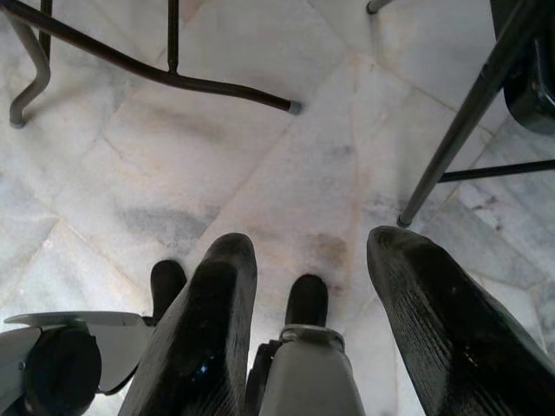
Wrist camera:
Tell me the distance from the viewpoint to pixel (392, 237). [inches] roughly 3.4 in
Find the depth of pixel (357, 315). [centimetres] roughly 63.4 cm
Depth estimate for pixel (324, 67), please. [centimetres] roughly 68.6 cm
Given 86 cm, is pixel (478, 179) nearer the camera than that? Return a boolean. true
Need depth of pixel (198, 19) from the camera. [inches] roughly 28.5 in
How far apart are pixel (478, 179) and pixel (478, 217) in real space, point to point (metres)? roughly 0.068 m
